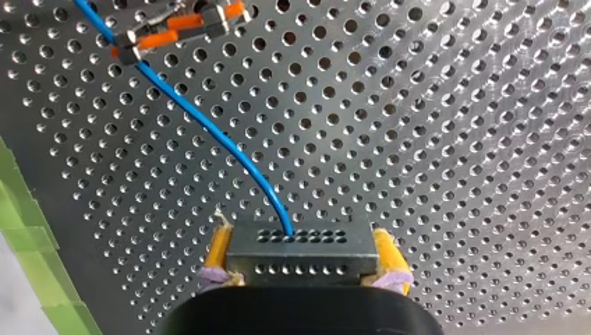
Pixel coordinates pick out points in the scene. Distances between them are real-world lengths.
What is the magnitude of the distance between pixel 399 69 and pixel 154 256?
254 millimetres

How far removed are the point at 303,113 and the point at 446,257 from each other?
0.594 ft

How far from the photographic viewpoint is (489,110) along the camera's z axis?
0.295 meters

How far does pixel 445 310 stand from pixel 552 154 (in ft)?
0.564

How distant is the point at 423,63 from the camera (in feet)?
0.916

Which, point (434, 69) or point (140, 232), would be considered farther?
point (140, 232)

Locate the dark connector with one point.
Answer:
[300, 242]

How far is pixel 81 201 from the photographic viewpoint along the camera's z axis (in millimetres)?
340

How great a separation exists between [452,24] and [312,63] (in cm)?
9.1

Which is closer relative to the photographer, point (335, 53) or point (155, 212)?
point (335, 53)

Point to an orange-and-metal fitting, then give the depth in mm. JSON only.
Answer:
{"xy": [179, 25], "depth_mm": 115}

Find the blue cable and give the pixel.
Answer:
[211, 129]

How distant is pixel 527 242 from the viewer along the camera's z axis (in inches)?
13.93

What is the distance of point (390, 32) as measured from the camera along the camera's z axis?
0.270 meters

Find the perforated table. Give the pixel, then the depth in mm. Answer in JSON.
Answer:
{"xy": [434, 140], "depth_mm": 311}

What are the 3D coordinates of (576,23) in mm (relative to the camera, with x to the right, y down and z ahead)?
(176, -99, 265)

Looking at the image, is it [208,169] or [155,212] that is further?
[155,212]

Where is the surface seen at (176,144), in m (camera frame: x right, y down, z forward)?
(-0.091, -0.026, 0.317)

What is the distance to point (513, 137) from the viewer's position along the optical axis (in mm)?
305

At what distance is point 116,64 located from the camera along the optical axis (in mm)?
283

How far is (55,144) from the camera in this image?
314 millimetres
